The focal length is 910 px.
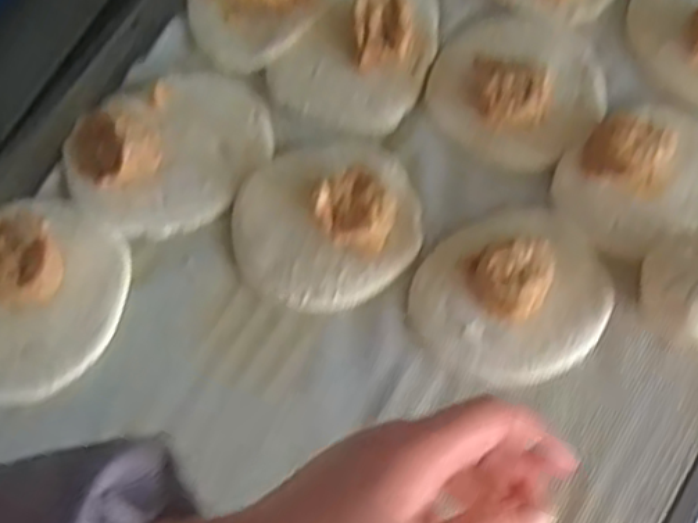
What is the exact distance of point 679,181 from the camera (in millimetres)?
486

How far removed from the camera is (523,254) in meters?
0.450

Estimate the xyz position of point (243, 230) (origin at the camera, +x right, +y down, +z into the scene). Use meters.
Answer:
(-0.055, -0.015, 0.488)

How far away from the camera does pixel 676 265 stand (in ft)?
1.438

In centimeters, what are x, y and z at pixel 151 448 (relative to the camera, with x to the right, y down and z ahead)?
(-6.9, 6.7, 32.2)

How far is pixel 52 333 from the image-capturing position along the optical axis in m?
0.471

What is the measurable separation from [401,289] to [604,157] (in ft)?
0.420

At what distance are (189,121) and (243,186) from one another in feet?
0.150

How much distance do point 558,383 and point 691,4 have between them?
23.2cm

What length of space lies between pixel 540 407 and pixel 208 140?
226 mm

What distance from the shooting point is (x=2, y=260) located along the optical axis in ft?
1.488

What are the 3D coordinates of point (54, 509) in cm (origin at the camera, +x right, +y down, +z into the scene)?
(-9.0, 7.7, 28.1)

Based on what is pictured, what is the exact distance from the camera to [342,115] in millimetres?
504

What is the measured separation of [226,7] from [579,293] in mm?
251

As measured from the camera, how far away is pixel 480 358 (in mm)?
463

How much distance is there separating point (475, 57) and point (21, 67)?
31.5cm

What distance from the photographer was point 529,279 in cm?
45.0

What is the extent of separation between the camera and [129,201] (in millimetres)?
488
